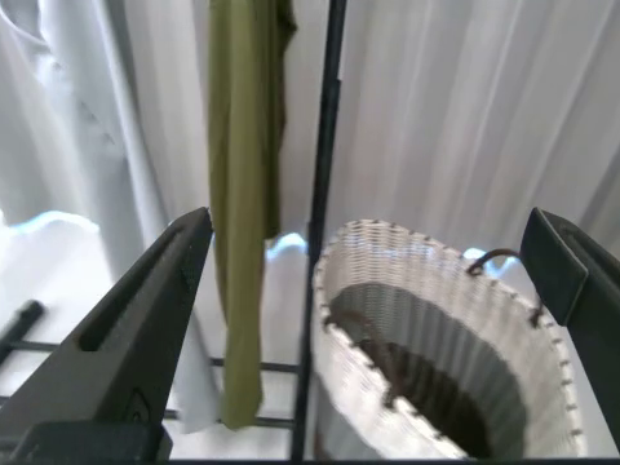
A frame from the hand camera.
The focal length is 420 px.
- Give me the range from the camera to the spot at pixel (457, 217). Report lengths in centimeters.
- ~139.9 centimeters.
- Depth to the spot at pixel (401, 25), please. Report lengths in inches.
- ~41.7 inches.
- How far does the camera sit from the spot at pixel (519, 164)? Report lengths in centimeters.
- ~128.7 centimeters.
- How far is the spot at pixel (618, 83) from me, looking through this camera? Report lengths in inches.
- ~44.7 inches.
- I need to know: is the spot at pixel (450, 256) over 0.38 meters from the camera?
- Yes.
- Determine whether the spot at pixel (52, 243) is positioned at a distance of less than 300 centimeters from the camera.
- Yes.
